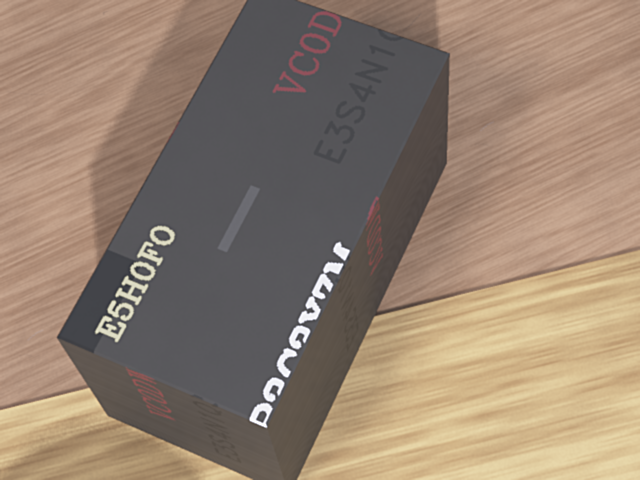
Q1. Distance of the point at (230, 105) from camera < 90cm?
A1. Yes

Q2. Depth estimate for the point at (156, 434), please. Give it in cm.
A2. 47.4

Q3. Depth of the point at (295, 288) from the viewer in cm?
A3. 41.7

Q4. Let me know how far beyond the point at (193, 305) the point at (374, 335) sits along the viewing direction. Give it in cm.
A4. 7.3

Q5. Checking: how far is the point at (586, 274) from my camera right now in cm?
A5. 49.4

Q6. From the point at (193, 305), how far is the box @ (265, 237) in cm?
A6. 3.0

Q7. Not the pixel distance, the real one: how far is the point at (405, 181) from the point at (156, 434) in cm?
A7. 11.9

